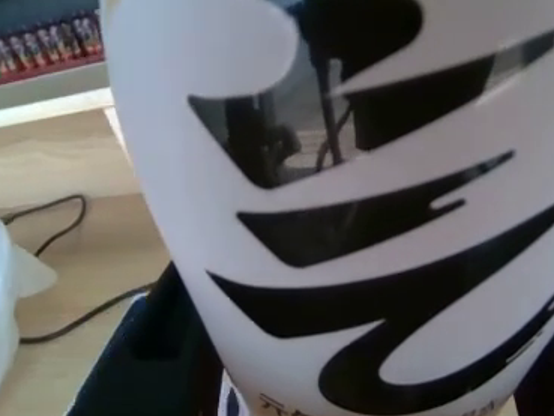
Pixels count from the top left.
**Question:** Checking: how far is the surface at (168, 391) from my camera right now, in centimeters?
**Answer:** About 7.7 centimeters

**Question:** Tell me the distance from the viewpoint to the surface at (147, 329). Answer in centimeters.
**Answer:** About 8.9 centimeters

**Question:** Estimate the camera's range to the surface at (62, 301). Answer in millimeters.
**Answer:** About 519 millimeters

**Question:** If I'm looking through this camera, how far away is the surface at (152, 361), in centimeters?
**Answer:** About 8.2 centimeters

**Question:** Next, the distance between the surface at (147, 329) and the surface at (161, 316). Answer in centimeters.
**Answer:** About 0.4 centimeters

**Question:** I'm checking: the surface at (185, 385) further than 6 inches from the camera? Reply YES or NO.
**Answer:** NO

